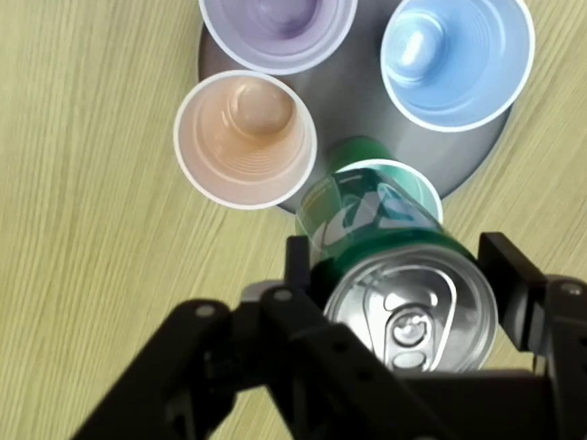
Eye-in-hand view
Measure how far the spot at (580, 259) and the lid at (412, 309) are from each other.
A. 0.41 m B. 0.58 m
A
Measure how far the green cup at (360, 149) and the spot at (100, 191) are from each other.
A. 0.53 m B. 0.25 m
B
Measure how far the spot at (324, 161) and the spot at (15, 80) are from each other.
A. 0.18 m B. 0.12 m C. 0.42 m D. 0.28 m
D
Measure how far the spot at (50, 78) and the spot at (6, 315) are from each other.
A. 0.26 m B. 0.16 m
A
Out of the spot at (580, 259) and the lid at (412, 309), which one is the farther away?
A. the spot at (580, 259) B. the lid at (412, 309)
A
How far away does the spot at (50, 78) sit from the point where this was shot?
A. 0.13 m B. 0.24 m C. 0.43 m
C
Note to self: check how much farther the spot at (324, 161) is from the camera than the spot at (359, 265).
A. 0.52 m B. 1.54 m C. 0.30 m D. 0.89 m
C
